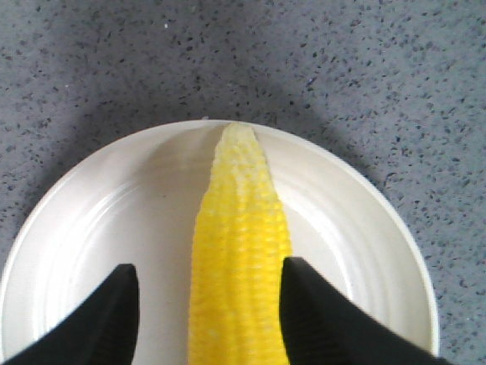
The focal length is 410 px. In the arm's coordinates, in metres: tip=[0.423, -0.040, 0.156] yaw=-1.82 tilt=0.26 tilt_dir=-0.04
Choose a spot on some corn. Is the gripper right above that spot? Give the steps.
Corn: pixel (237, 357)
Going straight down, the gripper lands at: (213, 243)
Gap right in the image ≈ 0.010 m
Gap up in the image ≈ -0.045 m
Image right, in the arm's axes = (cos(yaw), sin(yaw)) = (cos(-1.82), sin(-1.82)) = (-0.247, -0.969)
Image up, in the arm's axes = (-sin(yaw), cos(yaw)) = (0.969, -0.247)
Move = gap right * image right + gap up * image up = 0.010 * (-0.247, -0.969) + (-0.045) * (0.969, -0.247) = (-0.046, 0.001) m
Target = tip + move = (0.423, -0.040) + (-0.046, 0.001) = (0.377, -0.039) m
Distance to move = sqrt((-0.046)^2 + 0.001^2) = 0.046 m
Lined up (within 0.02 m)? 0.046 >= 0.02, so no
